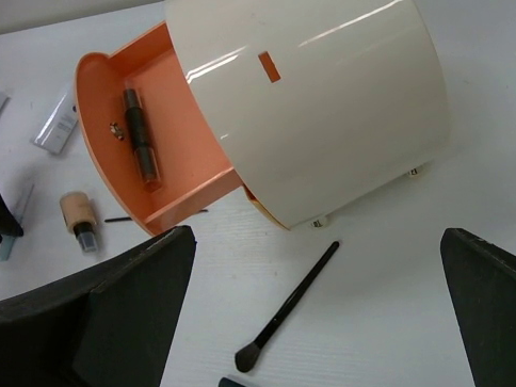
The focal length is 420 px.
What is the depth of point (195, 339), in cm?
48.0
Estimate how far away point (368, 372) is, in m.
0.413
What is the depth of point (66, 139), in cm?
66.7
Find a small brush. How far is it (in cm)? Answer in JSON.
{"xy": [246, 355], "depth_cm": 44.8}
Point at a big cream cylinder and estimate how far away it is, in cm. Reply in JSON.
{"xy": [308, 57], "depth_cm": 28.7}
